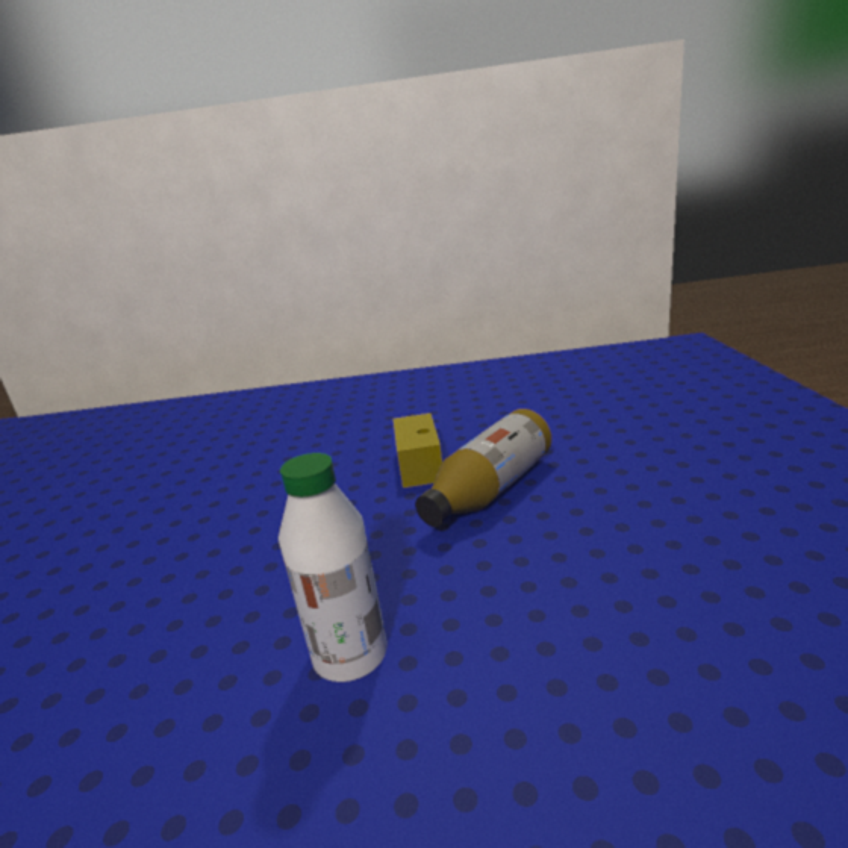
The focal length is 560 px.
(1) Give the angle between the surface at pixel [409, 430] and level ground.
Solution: 1 degree
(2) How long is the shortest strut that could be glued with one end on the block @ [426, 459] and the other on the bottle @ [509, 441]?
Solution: 2.3 centimetres
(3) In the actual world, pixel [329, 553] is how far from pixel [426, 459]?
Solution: 25.4 centimetres
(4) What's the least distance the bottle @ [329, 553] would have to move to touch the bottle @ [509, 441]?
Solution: 10.4 centimetres
